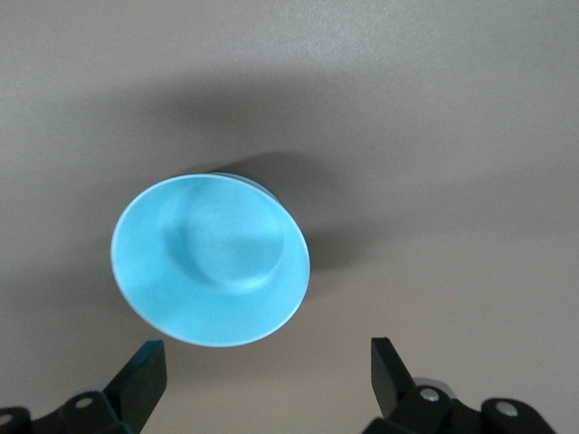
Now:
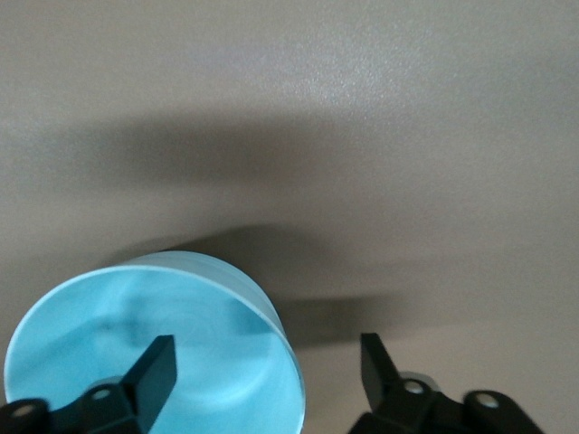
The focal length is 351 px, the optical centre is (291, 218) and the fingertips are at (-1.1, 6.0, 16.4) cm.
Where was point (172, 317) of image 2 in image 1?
[213, 223]
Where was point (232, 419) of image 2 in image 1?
[255, 299]
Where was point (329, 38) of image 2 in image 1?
[321, 8]
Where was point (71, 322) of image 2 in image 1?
[145, 224]
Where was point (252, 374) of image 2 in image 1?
[271, 265]
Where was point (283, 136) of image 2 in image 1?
[289, 85]
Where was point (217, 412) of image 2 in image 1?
[245, 294]
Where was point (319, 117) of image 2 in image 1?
[315, 70]
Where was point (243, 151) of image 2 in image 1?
[260, 97]
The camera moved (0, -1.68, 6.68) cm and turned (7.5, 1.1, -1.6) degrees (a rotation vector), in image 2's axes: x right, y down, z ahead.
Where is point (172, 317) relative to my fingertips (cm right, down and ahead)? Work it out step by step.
In image 1: (213, 223)
Lens distortion: small
With the camera's turn undone = (213, 223) rotated by (-7.5, -1.1, 1.6) degrees = (204, 267)
Disparity in y = 267 − 317 = -50 px
Pixels from centre = 267 − 218 = 49 px
Depth = (focal length × move down − pixels from centre × move ahead) / disparity = (351 × (-1.68) − 49 × 6.68) / (-50) = (-589.68 − 327.32) / (-50) = -917 / (-50) = 18.3 cm
Right of the camera = (x − centre x) × depth / focal length = (172 − 291) × 18.3 / 351 = -6.2 cm
Down from the camera = (y − centre y) × depth / focal length = (317 − 218) × 18.3 / 351 = 5.2 cm
Offset = (right, down, depth) − fingertips = (-6.2, 5.2, 18.3) − (-1.1, 6.0, 16.4) = (-5.1, -0.8, 1.9) cm
Would the fingertips close on that exact spot? no
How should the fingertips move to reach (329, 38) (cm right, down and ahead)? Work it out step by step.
In image 1: (321, 8)
Lens distortion: small
With the camera's turn undone = (321, 8) rotated by (-7.5, -1.1, 1.6) degrees = (317, 67)
Disparity in y = 67 − 38 = 29 px
Pixels from centre = 67 − 218 = -151 px
Depth = (focal length × move down − pixels from centre × move ahead) / disparity = (351 × (-1.68) − (-151) × 6.68) / 29 = (-589.68 − (-1008.68)) / 29 = 419 / 29 = 14.4 cm
Right of the camera = (x − centre x) × depth / focal length = (329 − 291) × 14.4 / 351 = 1.6 cm
Down from the camera = (y − centre y) × depth / focal length = (38 − 218) × 14.4 / 351 = -7.4 cm
Offset = (right, down, depth) − fingertips = (1.6, -7.4, 14.4) − (-1.1, 6.0, 16.4) = (2.7, -13.4, -2.0) cm
Would the fingertips close on that exact spot? no
